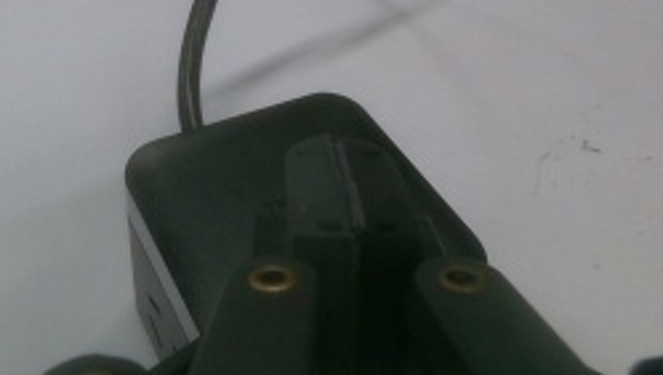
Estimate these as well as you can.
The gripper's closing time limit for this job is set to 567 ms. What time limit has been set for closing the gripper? The closing time limit is set to 567 ms.
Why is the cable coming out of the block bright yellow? It isn't yellow; it's dark grey.
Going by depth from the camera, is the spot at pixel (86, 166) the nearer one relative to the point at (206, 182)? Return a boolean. false
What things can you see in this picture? A dark block with a cable and slots in its side, a dark gripper with brass-coloured rings, and a pale surface.
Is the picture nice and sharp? No, it's rather soft and dim.
